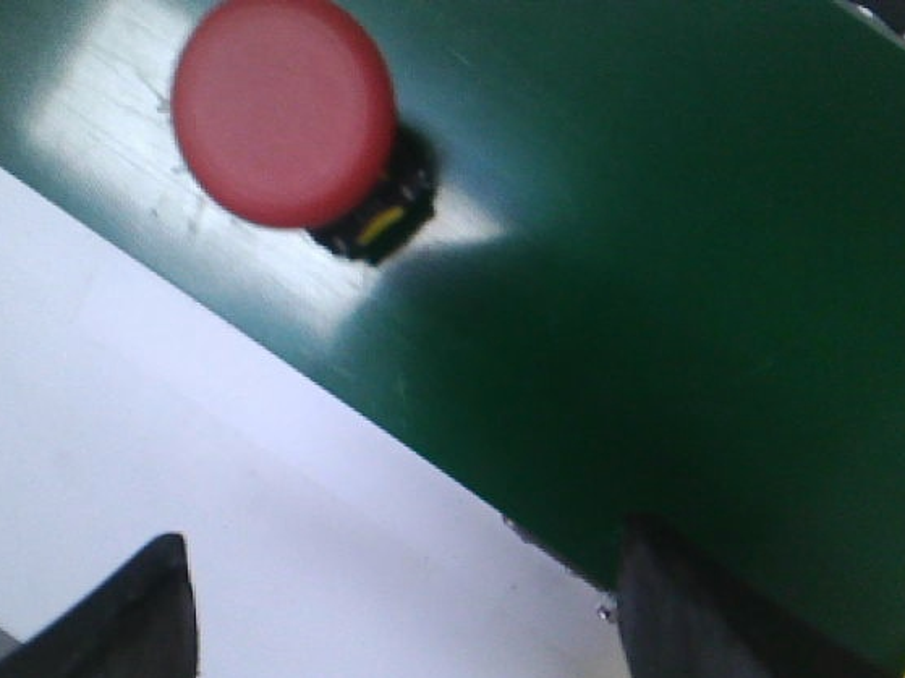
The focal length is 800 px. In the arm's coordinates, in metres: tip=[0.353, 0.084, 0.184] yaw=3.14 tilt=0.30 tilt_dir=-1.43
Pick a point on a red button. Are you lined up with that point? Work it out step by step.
Red button: at (282, 88)
Where the gripper would land: (430, 466)
Offset right in the picture ≈ -0.016 m
Offset up in the picture ≈ 0.072 m
Picture right, in the arm's axes = (cos(yaw), sin(yaw)) = (cos(3.14), sin(3.14)) = (-1.000, 0.002)
Picture up, in the arm's axes = (-sin(yaw), cos(yaw)) = (-0.002, -1.000)
Move = offset right × picture right + offset up × picture up = -0.016 × (-1.000, 0.002) + 0.072 × (-0.002, -1.000) = (0.016, -0.072) m
New position = tip + move = (0.353, 0.084) + (0.016, -0.072) = (0.369, 0.012) m
Distance to move = √(0.016² + (-0.072)²) = 0.074 m
Lined up (within 0.02 m)? 0.074 ≥ 0.02, so no
